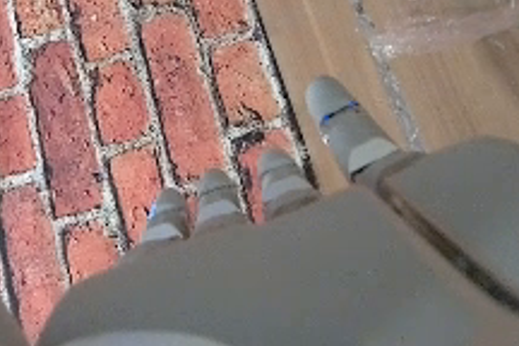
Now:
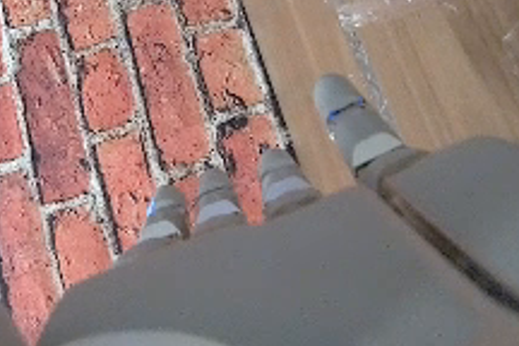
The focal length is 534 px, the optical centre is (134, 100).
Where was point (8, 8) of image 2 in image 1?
[20, 17]
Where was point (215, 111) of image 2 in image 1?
[230, 125]
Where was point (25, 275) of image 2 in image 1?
[36, 289]
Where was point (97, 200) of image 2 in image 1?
[110, 215]
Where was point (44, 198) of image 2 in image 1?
[56, 212]
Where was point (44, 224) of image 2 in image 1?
[56, 238]
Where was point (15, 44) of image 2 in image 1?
[27, 54]
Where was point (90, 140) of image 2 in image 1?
[103, 153]
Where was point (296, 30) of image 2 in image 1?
[318, 47]
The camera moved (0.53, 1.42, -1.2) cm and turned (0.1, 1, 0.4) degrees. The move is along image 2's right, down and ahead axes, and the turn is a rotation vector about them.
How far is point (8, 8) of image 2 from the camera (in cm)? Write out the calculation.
Same point in image 1: (20, 17)
Lens distortion: small, but non-square pixels can throw off triangulation
Estimated depth ~ 65.5 cm
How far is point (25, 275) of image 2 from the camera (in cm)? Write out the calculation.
Same point in image 1: (36, 289)
Lens distortion: small, but non-square pixels can throw off triangulation
Estimated depth ~ 58.6 cm
